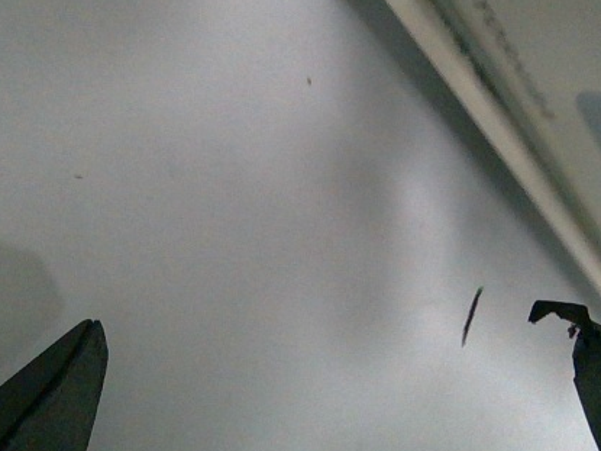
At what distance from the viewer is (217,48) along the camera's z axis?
0.127 meters

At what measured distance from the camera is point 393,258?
17.4 cm

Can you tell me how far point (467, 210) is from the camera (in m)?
0.203

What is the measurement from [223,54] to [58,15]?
38 mm

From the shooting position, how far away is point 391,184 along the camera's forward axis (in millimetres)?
174

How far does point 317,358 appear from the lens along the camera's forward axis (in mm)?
152

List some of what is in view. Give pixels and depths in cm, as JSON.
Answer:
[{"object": "door", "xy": [568, 93], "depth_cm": 13.9}]

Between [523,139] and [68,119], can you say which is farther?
[523,139]

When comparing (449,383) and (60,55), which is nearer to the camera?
(60,55)

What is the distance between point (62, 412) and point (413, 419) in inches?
4.88

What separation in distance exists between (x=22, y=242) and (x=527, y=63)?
117mm

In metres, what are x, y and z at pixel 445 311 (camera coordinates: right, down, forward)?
(0.048, 0.028, 0.194)

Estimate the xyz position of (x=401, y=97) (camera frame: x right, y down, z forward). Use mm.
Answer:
(31, -39, 177)

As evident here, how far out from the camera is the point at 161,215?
0.118 m

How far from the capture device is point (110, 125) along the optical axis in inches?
4.34

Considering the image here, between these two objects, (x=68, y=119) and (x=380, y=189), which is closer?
(x=68, y=119)

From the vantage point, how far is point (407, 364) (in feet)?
0.587

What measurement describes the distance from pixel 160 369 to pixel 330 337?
52 mm
